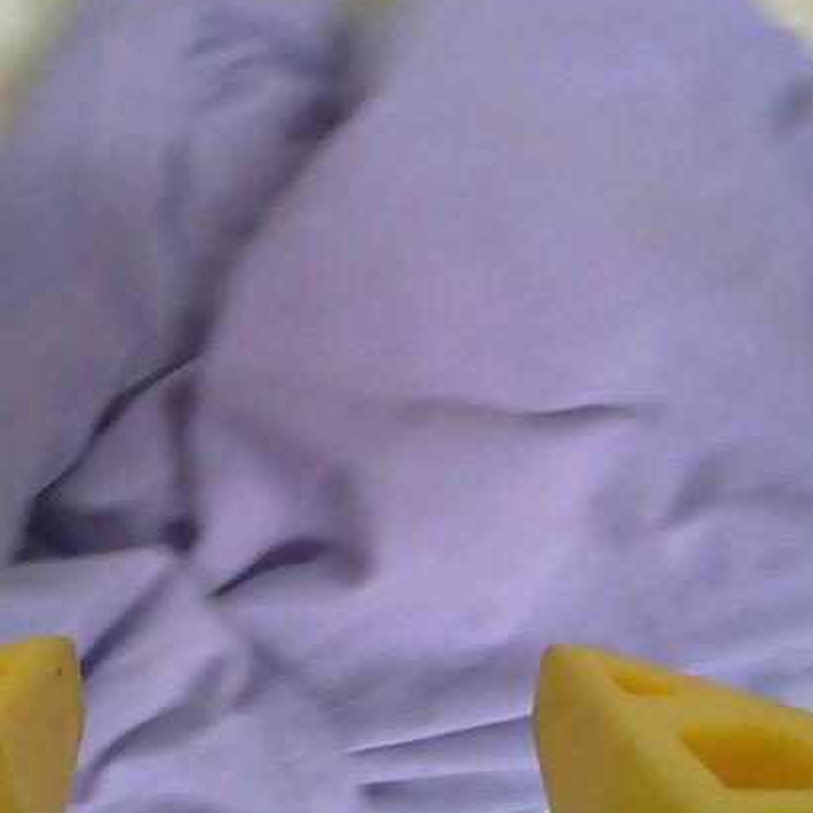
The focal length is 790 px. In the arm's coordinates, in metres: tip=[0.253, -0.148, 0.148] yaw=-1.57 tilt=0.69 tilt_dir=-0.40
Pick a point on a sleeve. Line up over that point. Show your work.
Sleeve: pixel (186, 90)
Where the gripper would land: (175, 600)
Offset right in the image ~ -0.002 m
Offset up in the image ~ 0.135 m
Image right, in the arm's axes = (cos(yaw), sin(yaw)) = (cos(-1.57), sin(-1.57)) = (0.001, -1.000)
Image up, in the arm's axes = (-sin(yaw), cos(yaw)) = (1.000, 0.001)
Move = offset right * image right + offset up * image up = -0.002 * (0.001, -1.000) + 0.135 * (1.000, 0.001) = (0.135, 0.002) m
Target = tip + move = (0.253, -0.148) + (0.135, 0.002) = (0.388, -0.146) m
Length of the move = sqrt(0.135**2 + 0.002**2) = 0.135 m
Already lined up (within 0.02 m)? 0.135 >= 0.02, so no
